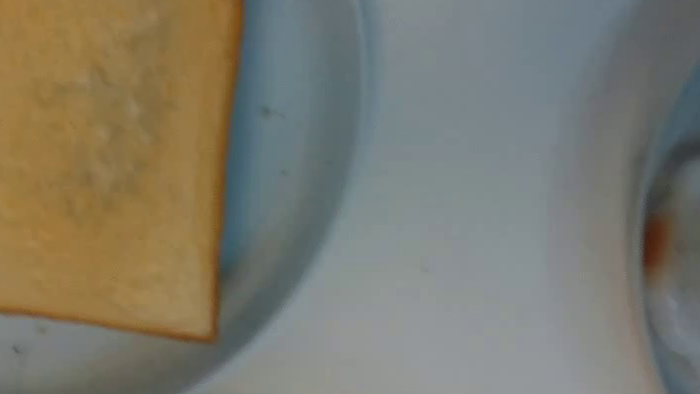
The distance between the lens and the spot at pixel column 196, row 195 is 0.22 m.
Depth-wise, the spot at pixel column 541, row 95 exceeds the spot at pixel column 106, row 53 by 0.04 m.
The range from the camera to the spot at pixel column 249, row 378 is 0.24 m.
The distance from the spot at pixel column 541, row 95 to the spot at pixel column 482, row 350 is 0.08 m.
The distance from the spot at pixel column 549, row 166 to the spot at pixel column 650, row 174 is 0.03 m.
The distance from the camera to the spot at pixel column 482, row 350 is 0.25 m.
